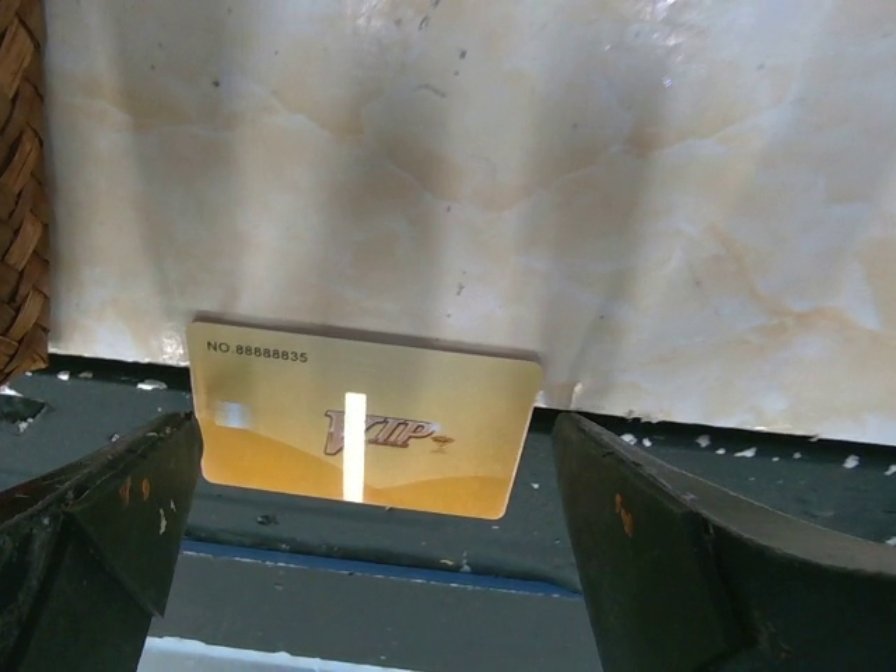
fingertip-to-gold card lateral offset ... Left by 0.2 centimeters.
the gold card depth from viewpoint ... 15.6 centimeters.
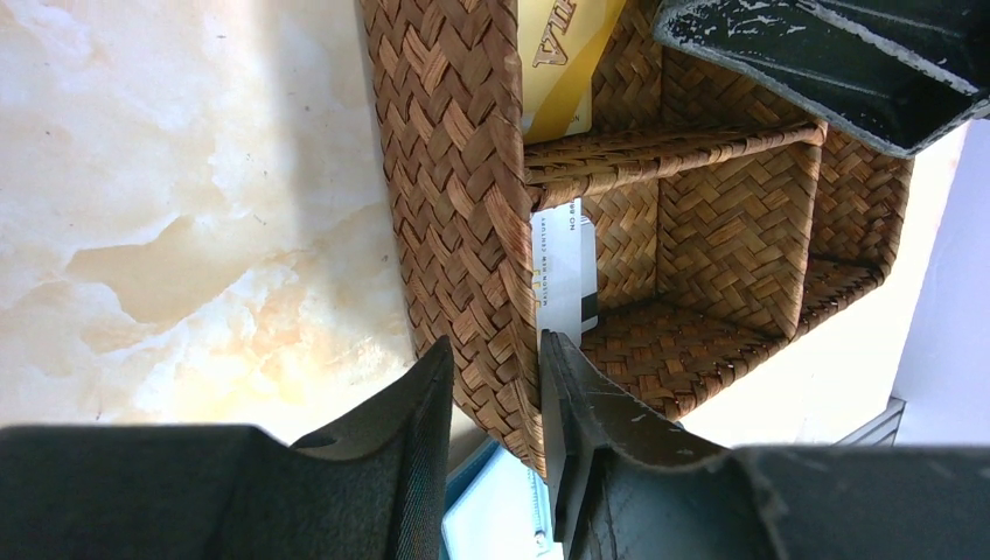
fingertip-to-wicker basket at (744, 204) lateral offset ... Right by 11.0 centimeters.
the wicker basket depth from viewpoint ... 23.0 centimeters.
